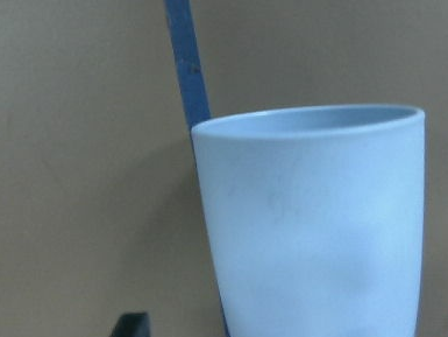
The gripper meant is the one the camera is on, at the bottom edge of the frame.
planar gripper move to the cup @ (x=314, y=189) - 0 centimetres to the right and 4 centimetres up.
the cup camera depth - 15 centimetres.
